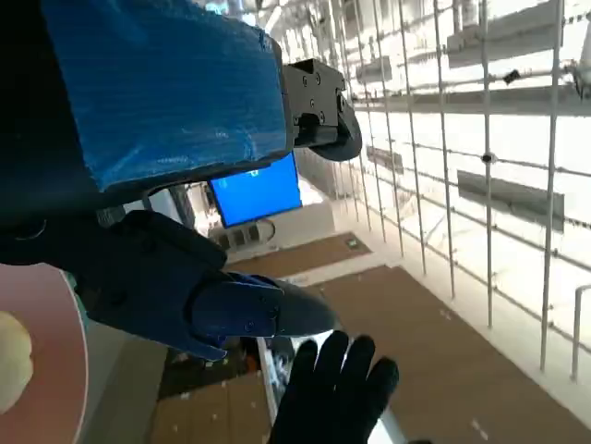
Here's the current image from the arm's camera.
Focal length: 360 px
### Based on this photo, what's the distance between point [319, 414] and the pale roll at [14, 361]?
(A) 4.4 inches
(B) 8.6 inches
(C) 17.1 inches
(B)

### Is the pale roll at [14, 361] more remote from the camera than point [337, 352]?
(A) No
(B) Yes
(A)

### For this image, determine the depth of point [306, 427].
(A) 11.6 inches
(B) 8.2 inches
(A)

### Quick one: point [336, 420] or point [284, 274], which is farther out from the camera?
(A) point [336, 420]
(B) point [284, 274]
(B)

